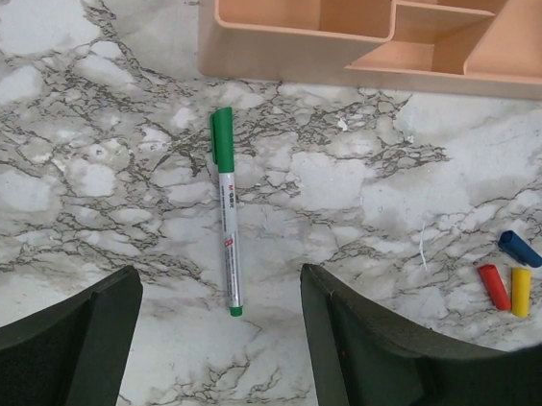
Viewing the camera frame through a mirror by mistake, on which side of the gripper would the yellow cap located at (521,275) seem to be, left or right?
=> left
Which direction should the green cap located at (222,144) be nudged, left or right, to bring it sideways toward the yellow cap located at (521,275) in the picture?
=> right
